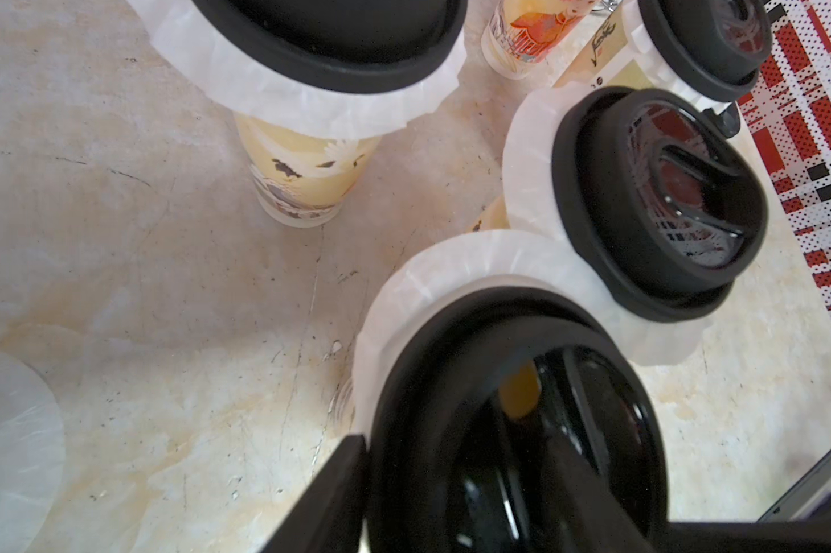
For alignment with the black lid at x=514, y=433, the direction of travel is right.
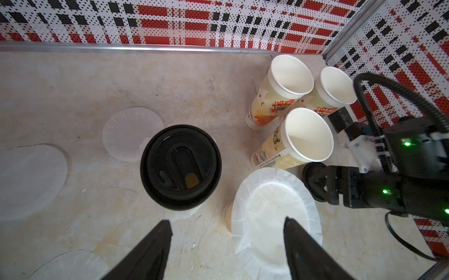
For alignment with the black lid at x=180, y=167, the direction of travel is left.
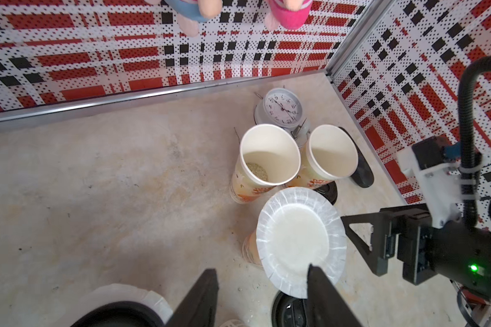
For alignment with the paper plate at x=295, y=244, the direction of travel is right.
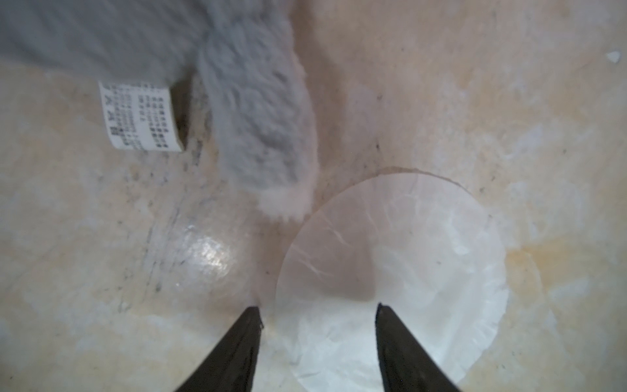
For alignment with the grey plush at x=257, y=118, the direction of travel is left.
